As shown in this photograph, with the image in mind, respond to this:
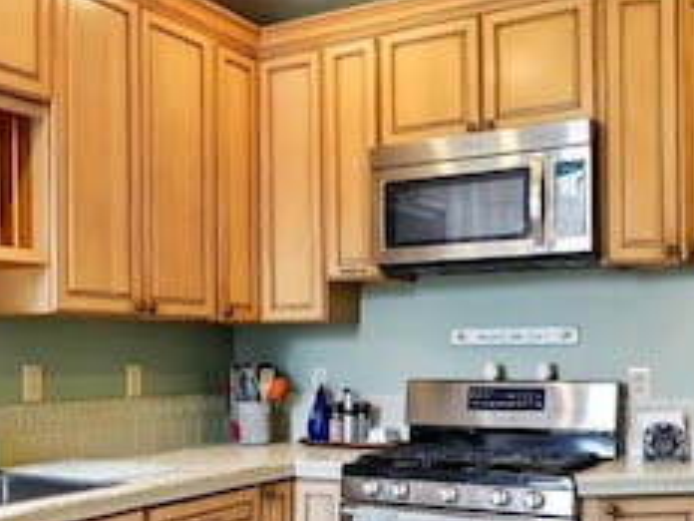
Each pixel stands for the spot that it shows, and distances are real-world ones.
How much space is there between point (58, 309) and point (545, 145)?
1.63m

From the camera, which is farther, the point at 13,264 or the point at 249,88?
the point at 249,88

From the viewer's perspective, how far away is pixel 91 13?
2.90 meters

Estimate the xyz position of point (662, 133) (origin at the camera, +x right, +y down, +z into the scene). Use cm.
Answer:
(96, -38, 321)

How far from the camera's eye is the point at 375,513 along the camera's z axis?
294 cm

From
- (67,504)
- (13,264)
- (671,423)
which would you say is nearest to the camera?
(67,504)

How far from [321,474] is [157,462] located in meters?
0.55

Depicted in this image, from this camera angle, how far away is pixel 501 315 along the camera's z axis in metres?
3.61

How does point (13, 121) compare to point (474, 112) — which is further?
point (474, 112)

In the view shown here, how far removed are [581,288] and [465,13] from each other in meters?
1.03

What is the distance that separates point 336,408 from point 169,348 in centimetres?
70

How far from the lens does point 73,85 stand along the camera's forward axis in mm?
2805

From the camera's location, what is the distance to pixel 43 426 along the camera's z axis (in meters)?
3.02

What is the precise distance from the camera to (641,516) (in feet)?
9.37

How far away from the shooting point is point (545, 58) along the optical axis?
331 cm

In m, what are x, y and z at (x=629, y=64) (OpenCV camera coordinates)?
(0.86, -0.60, 3.23)

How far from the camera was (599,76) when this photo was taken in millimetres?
3241

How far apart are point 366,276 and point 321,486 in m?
0.82

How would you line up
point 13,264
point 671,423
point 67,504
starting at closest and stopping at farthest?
point 67,504
point 13,264
point 671,423

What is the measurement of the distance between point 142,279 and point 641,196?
62.9 inches

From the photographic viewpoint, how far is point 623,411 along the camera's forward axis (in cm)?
339

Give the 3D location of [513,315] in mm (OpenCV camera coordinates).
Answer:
(585, 214, 3594)
